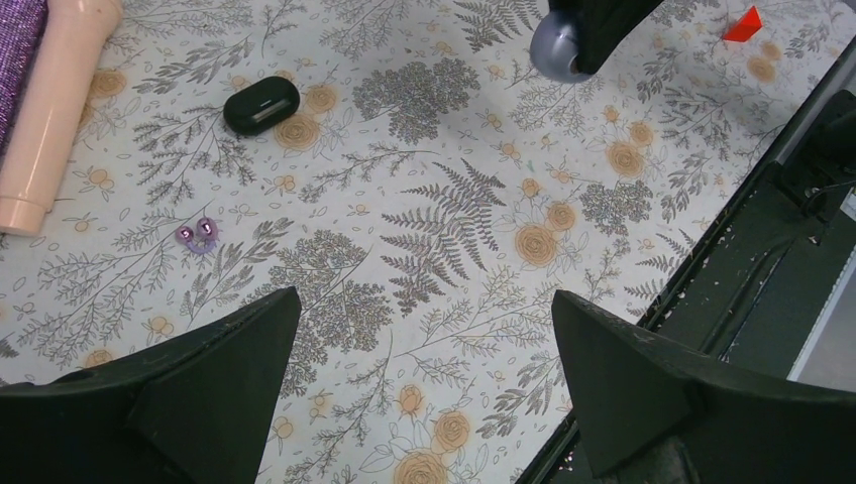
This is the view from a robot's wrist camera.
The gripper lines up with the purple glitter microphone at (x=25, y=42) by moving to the left.
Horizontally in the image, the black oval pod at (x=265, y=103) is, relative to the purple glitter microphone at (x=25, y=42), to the right.
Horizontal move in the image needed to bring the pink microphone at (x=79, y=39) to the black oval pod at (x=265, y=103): right.
